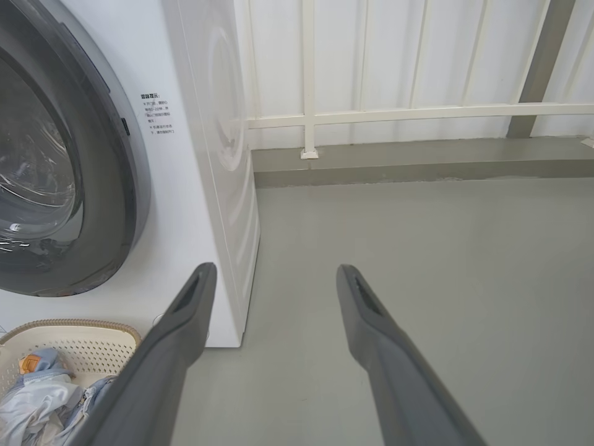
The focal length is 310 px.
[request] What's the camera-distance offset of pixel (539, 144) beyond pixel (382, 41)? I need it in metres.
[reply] 0.166
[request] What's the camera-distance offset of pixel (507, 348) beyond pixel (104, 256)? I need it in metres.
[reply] 0.182
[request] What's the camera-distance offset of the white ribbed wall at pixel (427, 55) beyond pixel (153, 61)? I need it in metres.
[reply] 0.757
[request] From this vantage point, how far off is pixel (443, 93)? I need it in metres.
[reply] 1.149
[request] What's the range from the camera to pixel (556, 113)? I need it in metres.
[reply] 1.147
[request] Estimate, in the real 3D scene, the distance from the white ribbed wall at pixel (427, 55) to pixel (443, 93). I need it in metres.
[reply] 0.154
